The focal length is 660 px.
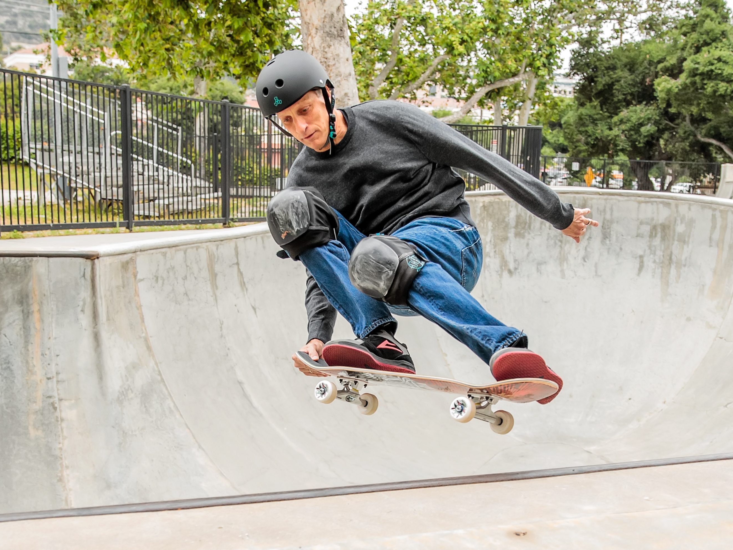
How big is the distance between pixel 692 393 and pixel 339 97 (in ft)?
18.2

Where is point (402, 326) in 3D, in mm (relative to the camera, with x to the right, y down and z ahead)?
(382, 549, 6988)

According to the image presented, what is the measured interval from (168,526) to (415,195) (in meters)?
1.67

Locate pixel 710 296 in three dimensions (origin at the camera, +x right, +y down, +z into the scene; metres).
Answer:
(3.67, 0.23, 6.89)

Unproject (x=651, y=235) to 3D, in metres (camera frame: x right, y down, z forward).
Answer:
(3.44, -0.47, 7.81)

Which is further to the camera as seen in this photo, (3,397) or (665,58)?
(665,58)

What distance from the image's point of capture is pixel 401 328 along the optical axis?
22.8ft

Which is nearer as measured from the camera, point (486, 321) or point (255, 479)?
point (486, 321)

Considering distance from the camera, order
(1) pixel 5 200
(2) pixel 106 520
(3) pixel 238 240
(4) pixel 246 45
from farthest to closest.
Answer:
1. (4) pixel 246 45
2. (1) pixel 5 200
3. (3) pixel 238 240
4. (2) pixel 106 520

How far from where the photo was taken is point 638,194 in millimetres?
8140

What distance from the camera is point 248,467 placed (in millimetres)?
4358

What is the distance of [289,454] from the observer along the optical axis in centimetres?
467

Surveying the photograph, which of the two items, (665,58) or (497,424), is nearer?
(497,424)

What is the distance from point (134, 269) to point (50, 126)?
4.54 m

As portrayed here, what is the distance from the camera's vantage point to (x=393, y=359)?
9.57 feet

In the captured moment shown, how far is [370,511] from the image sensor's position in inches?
84.6

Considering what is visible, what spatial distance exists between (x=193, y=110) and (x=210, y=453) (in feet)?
21.5

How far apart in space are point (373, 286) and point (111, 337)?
2.38 m

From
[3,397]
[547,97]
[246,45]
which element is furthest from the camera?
[547,97]

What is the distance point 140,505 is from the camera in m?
2.24

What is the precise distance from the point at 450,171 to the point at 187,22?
381 inches

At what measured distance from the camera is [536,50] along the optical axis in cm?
2645

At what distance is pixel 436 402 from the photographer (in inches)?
253
